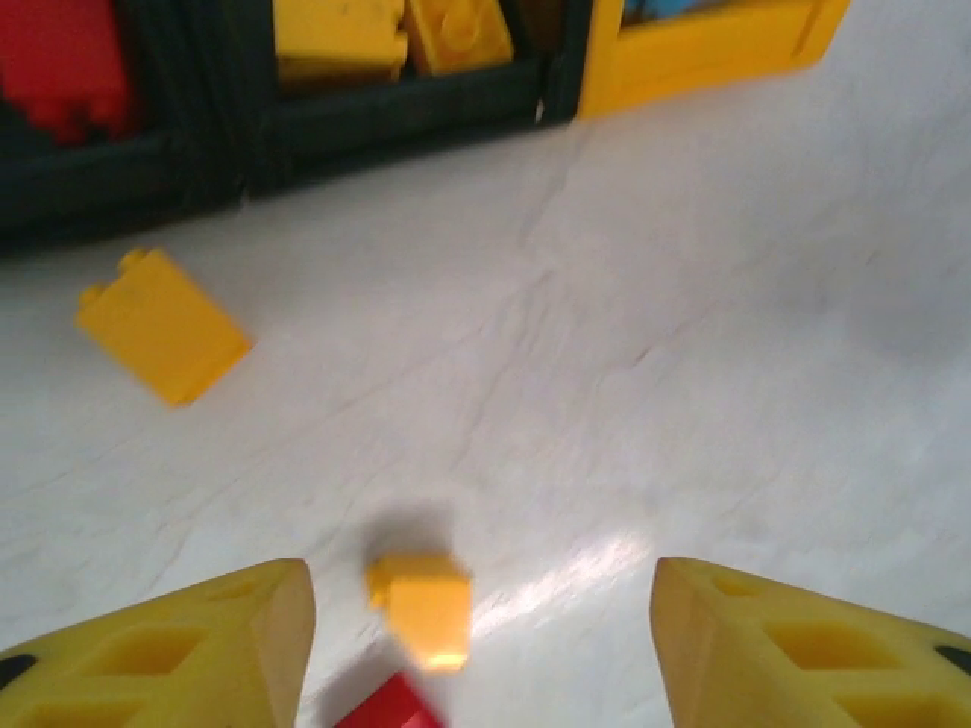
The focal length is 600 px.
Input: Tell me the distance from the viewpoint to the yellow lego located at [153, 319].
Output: 17.9 centimetres
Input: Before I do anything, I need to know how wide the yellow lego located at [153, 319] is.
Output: 4.1 centimetres
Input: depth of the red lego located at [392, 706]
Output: 20.9 centimetres
